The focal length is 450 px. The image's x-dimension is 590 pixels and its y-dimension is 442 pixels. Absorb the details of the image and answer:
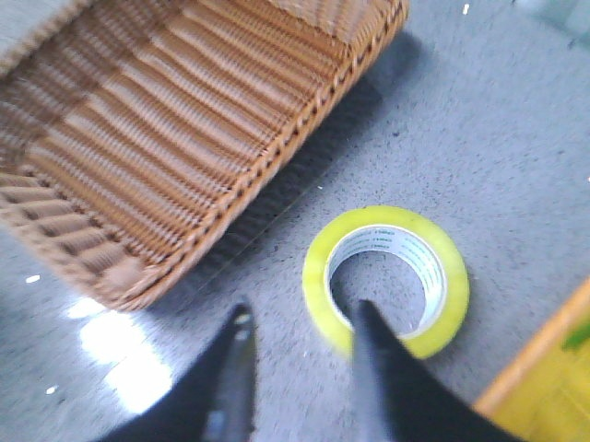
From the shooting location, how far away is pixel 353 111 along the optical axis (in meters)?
0.40

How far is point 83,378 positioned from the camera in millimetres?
326

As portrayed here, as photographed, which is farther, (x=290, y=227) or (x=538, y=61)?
(x=538, y=61)

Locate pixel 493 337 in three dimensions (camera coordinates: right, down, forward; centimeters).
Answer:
(13.9, 9.0, 32.4)

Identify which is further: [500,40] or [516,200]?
[500,40]

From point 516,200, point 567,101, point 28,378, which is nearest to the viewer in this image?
point 28,378

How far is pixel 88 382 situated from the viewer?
1.067 feet

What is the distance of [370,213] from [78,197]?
0.23 meters

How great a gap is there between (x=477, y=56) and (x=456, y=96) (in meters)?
0.05

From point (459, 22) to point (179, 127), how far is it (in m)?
0.28

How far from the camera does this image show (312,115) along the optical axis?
33.1 cm

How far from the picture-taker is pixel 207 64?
420mm

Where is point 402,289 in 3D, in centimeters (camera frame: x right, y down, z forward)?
(7.9, 5.9, 34.2)

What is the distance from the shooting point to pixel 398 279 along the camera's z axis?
346mm

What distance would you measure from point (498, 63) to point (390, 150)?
5.36 inches

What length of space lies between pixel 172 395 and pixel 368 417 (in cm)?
4.5

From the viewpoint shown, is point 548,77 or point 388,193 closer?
point 388,193

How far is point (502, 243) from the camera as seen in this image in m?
0.35

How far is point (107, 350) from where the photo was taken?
332 mm

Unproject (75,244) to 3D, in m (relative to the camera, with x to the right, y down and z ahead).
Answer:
(-0.154, 0.023, 0.314)

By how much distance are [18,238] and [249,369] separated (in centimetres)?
24.7

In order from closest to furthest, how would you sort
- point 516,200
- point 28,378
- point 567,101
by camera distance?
point 28,378, point 516,200, point 567,101

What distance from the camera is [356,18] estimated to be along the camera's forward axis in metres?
0.40
